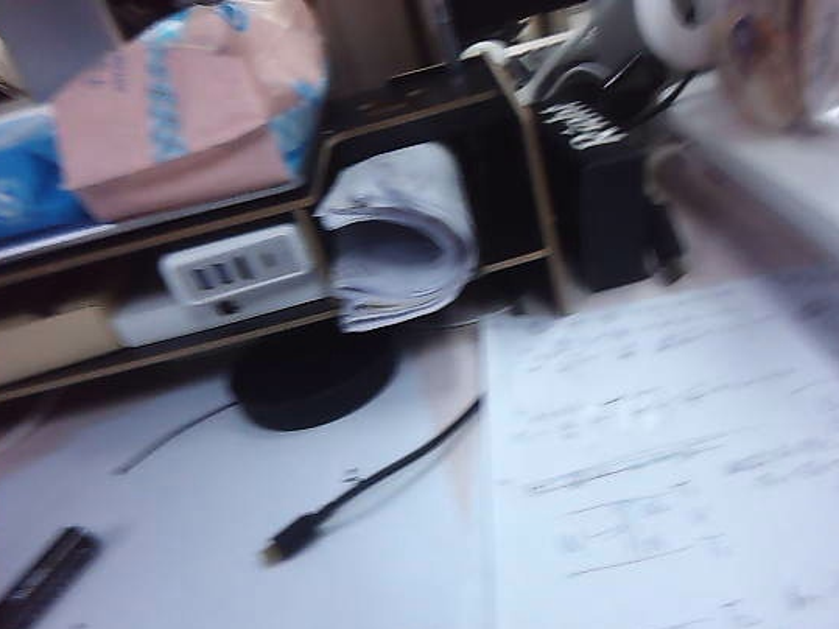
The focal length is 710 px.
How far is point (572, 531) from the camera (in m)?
0.283
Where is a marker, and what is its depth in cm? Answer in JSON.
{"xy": [28, 598], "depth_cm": 30.9}
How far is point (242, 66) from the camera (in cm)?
34.9
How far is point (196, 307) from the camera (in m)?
0.408
